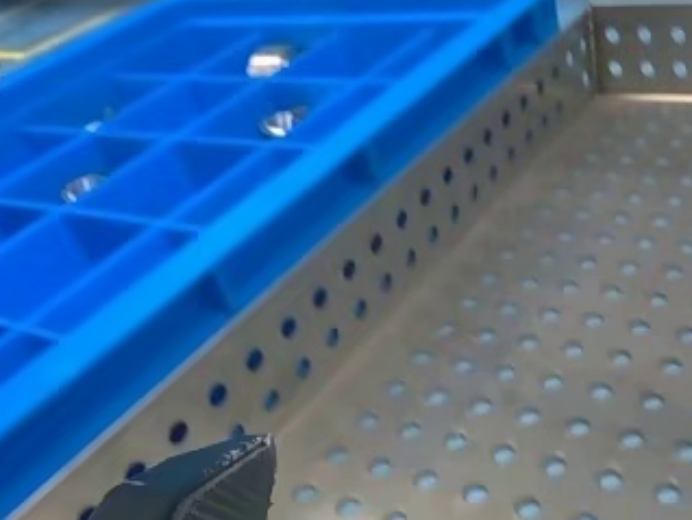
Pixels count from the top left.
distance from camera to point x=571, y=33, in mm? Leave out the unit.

406

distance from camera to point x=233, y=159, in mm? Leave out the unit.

381

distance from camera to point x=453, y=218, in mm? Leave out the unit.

347

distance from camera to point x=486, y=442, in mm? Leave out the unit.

247

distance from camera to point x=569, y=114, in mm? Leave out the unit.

412

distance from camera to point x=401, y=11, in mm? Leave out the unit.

455

